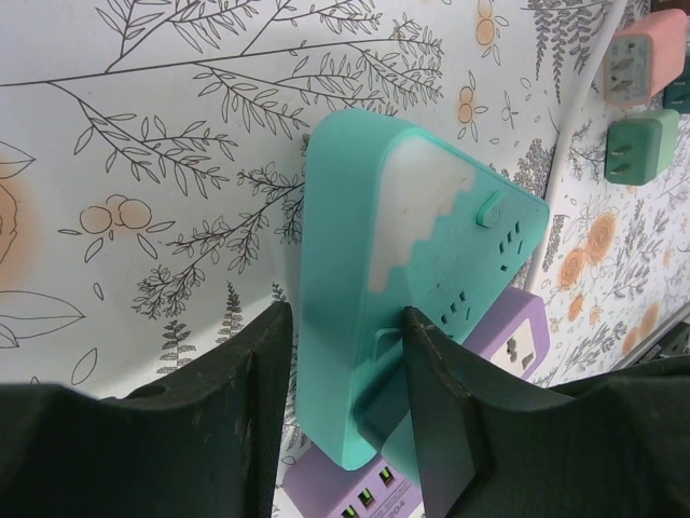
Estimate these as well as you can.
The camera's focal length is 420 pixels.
Query: Check the distance from my fingertips to the power strip at (321, 490).
Options: 4.8 centimetres | 2.8 centimetres | 8.2 centimetres
Result: 8.2 centimetres
